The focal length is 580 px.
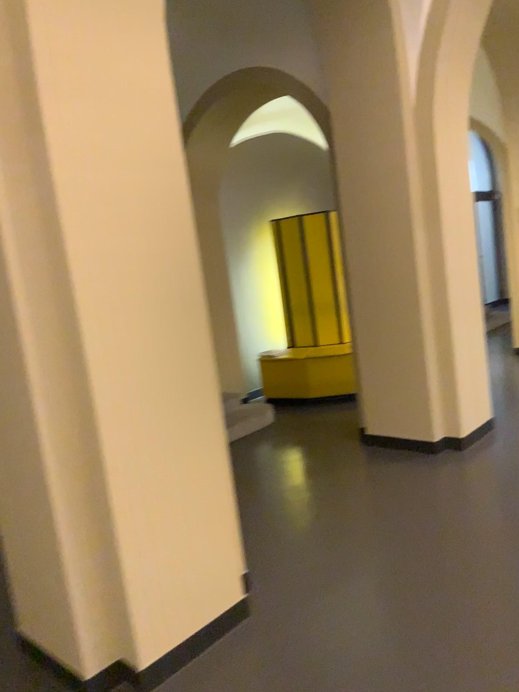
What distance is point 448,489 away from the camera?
132 inches

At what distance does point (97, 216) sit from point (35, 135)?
33cm

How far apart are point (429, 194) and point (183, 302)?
89.6 inches

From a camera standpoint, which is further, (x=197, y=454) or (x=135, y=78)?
(x=197, y=454)

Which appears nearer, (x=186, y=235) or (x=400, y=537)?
(x=186, y=235)

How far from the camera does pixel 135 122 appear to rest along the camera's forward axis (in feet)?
6.70

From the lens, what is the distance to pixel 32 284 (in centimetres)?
189

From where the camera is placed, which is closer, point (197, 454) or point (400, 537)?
point (197, 454)

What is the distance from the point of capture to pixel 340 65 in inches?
155

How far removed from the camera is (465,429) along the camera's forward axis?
402 centimetres

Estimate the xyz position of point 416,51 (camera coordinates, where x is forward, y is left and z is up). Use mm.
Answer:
(3645, -999, 1814)

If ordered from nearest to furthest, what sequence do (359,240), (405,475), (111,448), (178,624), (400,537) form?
(111,448) < (178,624) < (400,537) < (405,475) < (359,240)

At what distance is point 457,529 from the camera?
2881 mm

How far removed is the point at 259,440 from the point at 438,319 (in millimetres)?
1838

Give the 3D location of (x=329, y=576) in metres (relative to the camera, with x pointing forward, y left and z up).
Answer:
(2.62, -0.33, -1.08)

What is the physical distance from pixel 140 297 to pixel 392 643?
1.56 metres

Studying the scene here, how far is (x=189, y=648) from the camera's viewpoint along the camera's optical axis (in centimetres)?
216

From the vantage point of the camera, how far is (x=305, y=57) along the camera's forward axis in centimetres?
438

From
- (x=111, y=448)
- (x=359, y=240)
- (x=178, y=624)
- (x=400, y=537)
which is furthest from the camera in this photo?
(x=359, y=240)

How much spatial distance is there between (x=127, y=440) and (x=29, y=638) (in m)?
1.19

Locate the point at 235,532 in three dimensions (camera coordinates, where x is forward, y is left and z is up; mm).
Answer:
(2361, 95, -795)

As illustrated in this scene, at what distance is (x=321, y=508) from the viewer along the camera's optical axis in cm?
335

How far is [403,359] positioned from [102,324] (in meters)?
2.59
